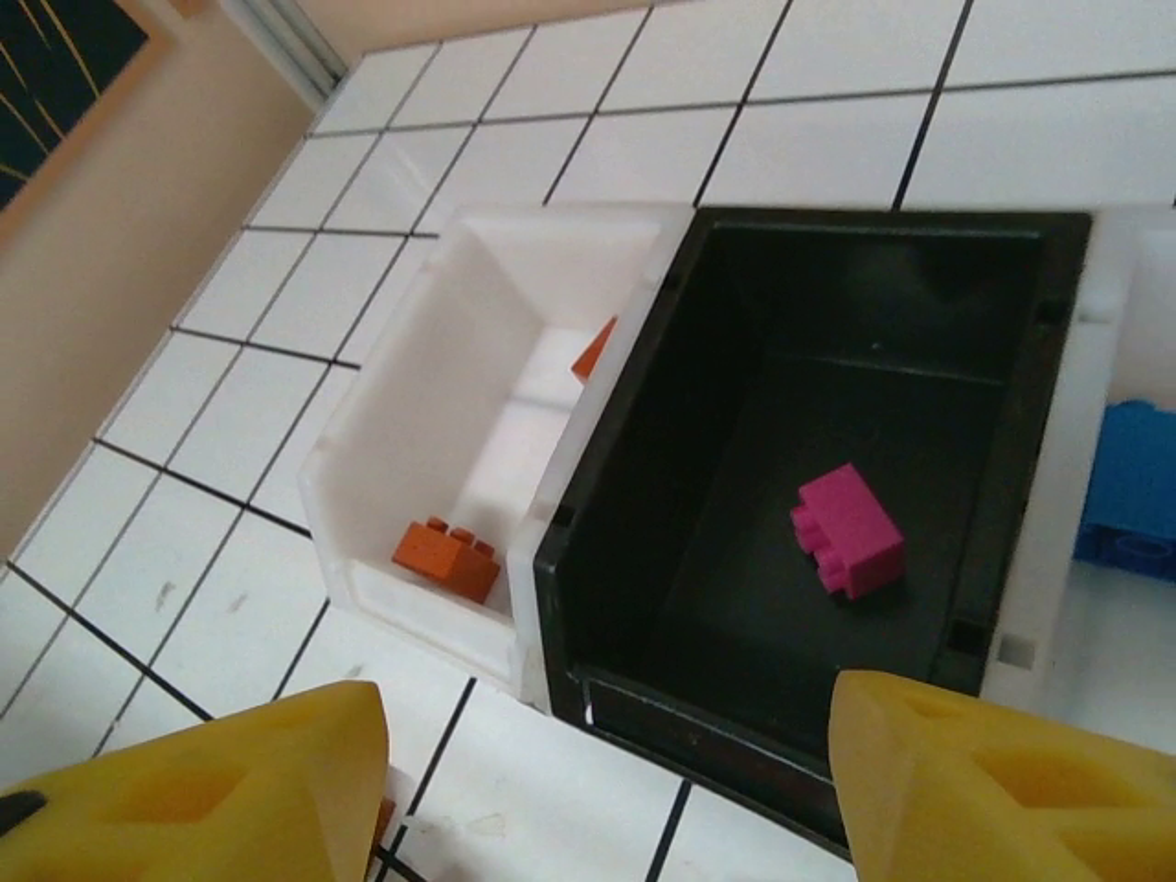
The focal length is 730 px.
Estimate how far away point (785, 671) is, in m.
0.245
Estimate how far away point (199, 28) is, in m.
0.605
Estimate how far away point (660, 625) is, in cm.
27.0
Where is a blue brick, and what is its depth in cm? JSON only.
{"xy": [1129, 487], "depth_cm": 19.9}
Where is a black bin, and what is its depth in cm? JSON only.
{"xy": [866, 350], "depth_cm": 27.8}
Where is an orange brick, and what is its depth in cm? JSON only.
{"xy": [449, 554], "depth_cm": 29.3}
